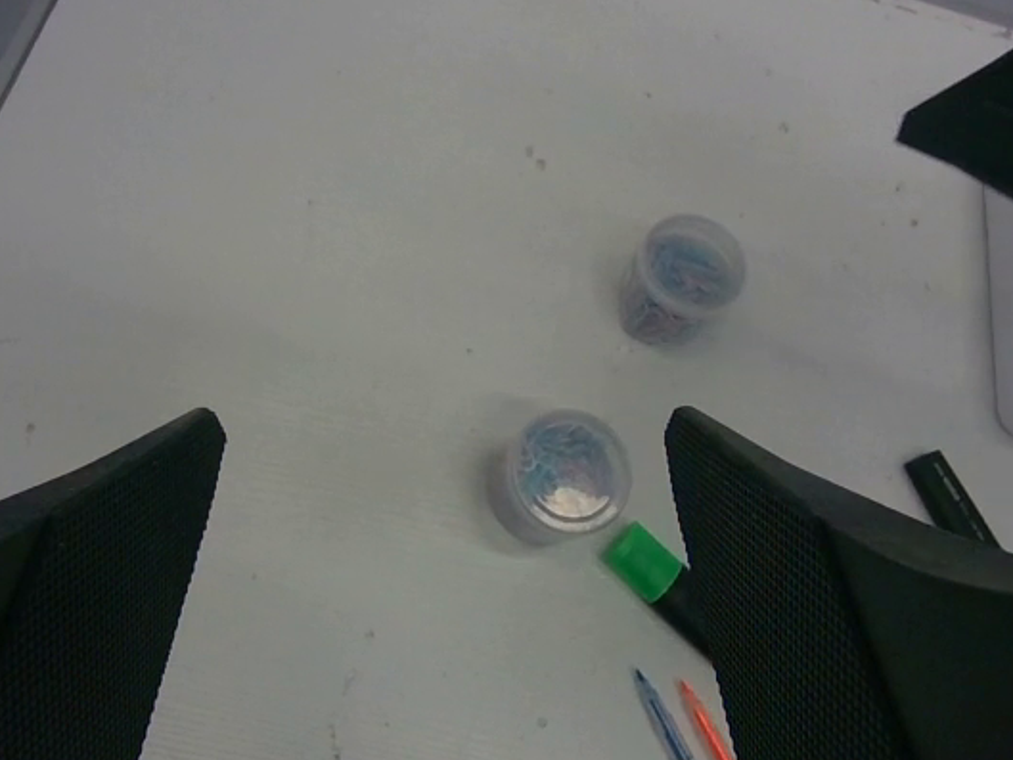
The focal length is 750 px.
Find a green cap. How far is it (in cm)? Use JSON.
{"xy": [644, 563], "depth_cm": 37.3}
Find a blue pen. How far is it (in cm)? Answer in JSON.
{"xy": [678, 745], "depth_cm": 35.7}
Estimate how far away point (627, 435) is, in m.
0.412
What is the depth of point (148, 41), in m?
0.443
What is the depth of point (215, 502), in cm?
36.3
